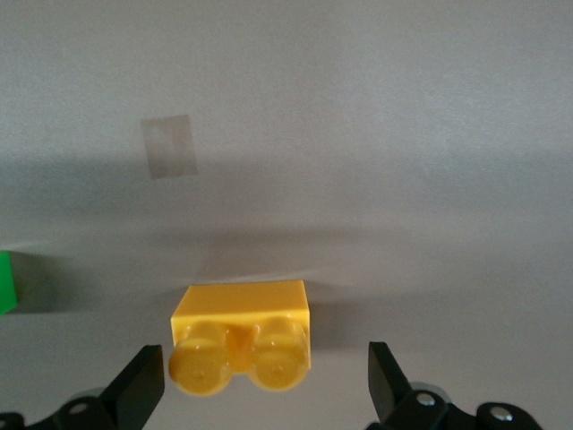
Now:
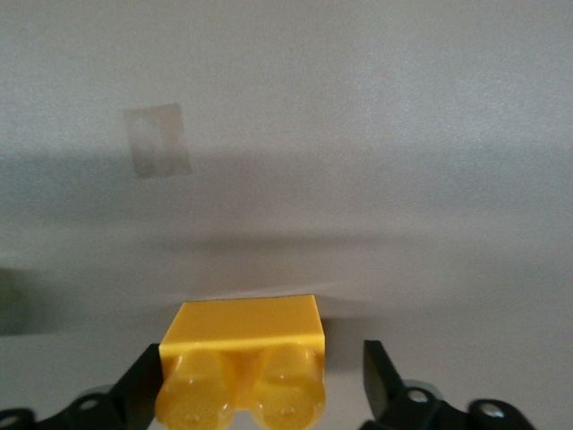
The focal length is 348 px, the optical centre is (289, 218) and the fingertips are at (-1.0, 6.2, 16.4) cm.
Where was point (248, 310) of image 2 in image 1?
[246, 291]
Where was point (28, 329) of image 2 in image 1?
[55, 308]
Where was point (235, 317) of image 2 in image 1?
[234, 297]
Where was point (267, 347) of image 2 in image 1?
[261, 320]
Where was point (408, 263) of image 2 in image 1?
[385, 253]
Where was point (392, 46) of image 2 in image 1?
[369, 67]
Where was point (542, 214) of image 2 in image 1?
[501, 211]
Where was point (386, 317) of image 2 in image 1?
[367, 300]
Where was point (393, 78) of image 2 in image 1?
[370, 94]
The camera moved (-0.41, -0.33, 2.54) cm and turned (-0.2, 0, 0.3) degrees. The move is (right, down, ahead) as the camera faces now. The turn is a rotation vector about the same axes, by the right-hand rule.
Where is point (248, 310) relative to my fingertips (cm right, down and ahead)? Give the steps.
In image 1: (246, 291)
Lens distortion: small
Corrected for the turn = (246, 291) rotated by (0.2, 0, -0.3) degrees = (246, 290)
Shift in y = 290 - 310 = -20 px
Pixels from centre = 290 - 218 = 72 px
Depth = (focal length * move down - pixels from centre * move ahead) / shift = (348 * (-0.33) - 72 * 2.54) / (-20) = (-114.84 - 182.88) / (-20) = -297.72 / (-20) = 14.9 cm
Right of the camera = (x - centre x) * depth / focal length = (248 - 289) * 14.9 / 348 = -1.8 cm
Down from the camera = (y - centre y) * depth / focal length = (310 - 218) * 14.9 / 348 = 3.9 cm
From the fingertips = (right, down, depth) - fingertips = (-1.8, 3.9, 14.9) - (-1.0, 6.2, 16.4) = (-0.8, -2.3, -1.5) cm
Is that point where the fingertips would close? no
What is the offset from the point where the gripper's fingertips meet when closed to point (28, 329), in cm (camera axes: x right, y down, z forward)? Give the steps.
In image 1: (55, 308)
Lens distortion: small
Corrected for the turn = (55, 308) rotated by (0.2, 0, -0.3) degrees = (56, 308)
Shift in x = 56 - 28 = 28 px
Pixels from centre = 56 - 289 = -233 px
Depth = (focal length * move right - pixels from centre * move ahead) / shift = (348 * (-0.41) - (-233) * 2.54) / 28 = (-142.68 - (-591.82)) / 28 = 449.14 / 28 = 16.0 cm
Right of the camera = (x - centre x) * depth / focal length = (28 - 289) * 16.0 / 348 = -12.0 cm
Down from the camera = (y - centre y) * depth / focal length = (329 - 218) * 16.0 / 348 = 5.1 cm
From the fingertips = (right, down, depth) - fingertips = (-12.0, 5.1, 16.0) - (-1.0, 6.2, 16.4) = (-11.0, -1.1, -0.4) cm
Is that point where the fingertips would close? no
